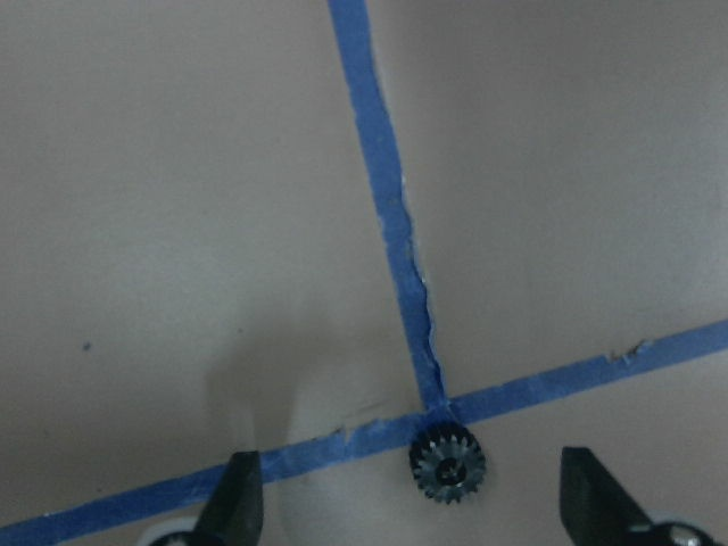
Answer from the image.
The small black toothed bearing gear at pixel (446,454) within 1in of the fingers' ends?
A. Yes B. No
A
